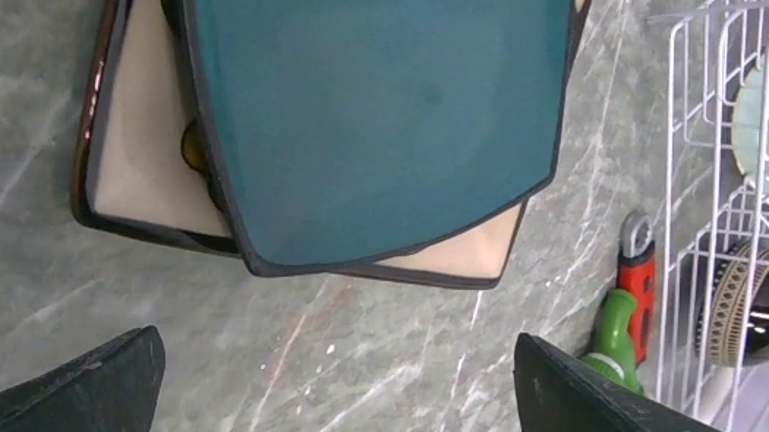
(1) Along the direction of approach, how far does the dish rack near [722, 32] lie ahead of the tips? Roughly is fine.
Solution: Approx. 29 centimetres.
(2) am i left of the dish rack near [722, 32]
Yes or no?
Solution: Yes.
